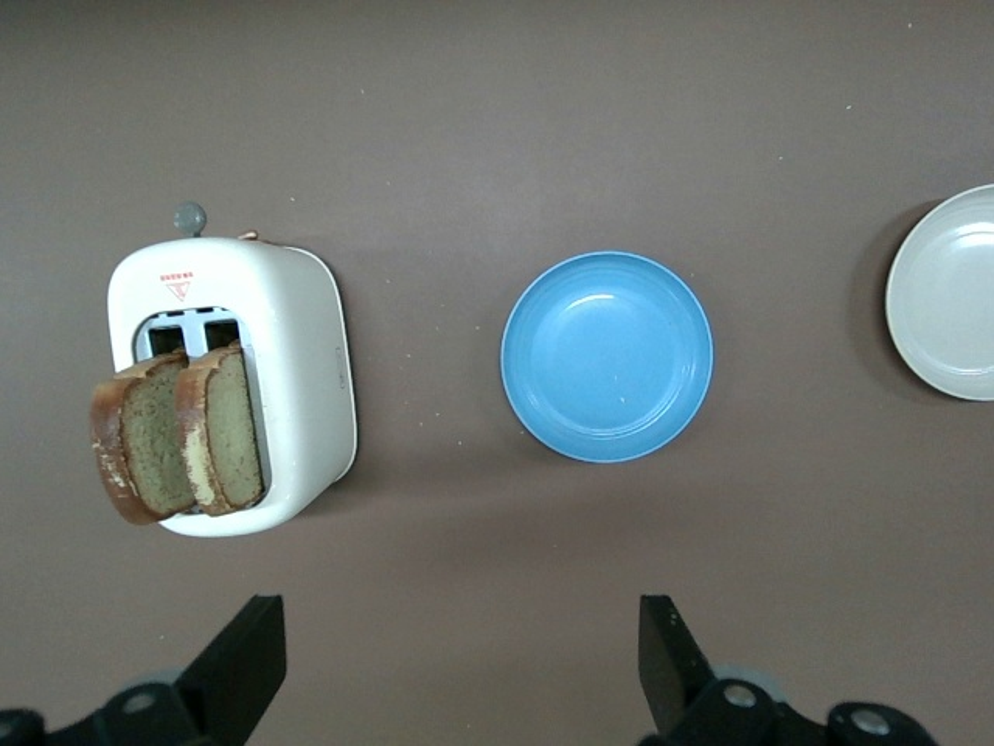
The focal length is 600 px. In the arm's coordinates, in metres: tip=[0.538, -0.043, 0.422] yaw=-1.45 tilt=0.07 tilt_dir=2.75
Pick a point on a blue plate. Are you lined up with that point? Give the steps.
Blue plate: at (606, 350)
Where the gripper would land: (506, 380)
Gap right in the image ~ 0.096 m
Gap up in the image ~ 0.025 m
Image right, in the arm's axes = (cos(yaw), sin(yaw)) = (cos(-1.45), sin(-1.45)) = (0.121, -0.993)
Image up, in the arm's axes = (-sin(yaw), cos(yaw)) = (0.993, 0.121)
Move = gap right * image right + gap up * image up = 0.096 * (0.121, -0.993) + 0.025 * (0.993, 0.121) = (0.036, -0.092) m
New position = tip + move = (0.538, -0.043) + (0.036, -0.092) = (0.574, -0.135) m
Length of the move = sqrt(0.036**2 + (-0.092)**2) = 0.099 m
Lined up (within 0.02 m)? 0.099 >= 0.02, so no
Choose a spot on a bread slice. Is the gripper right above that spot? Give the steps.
Bread slice: at (132, 415)
Where the gripper would land: (506, 380)
Gap right in the image ~ -0.229 m
Gap up in the image ~ 0.013 m (measured parallel to the ground, though from here the point appears below the landing spot)
Image right, in the arm's axes = (cos(yaw), sin(yaw)) = (cos(-1.45), sin(-1.45)) = (0.121, -0.993)
Image up, in the arm's axes = (-sin(yaw), cos(yaw)) = (0.993, 0.121)
Move = gap right * image right + gap up * image up = -0.229 * (0.121, -0.993) + 0.013 * (0.993, 0.121) = (-0.015, 0.229) m
New position = tip + move = (0.538, -0.043) + (-0.015, 0.229) = (0.523, 0.186) m
Length of the move = sqrt((-0.015)**2 + 0.229**2) = 0.229 m
Lined up (within 0.02 m)? 0.229 >= 0.02, so no
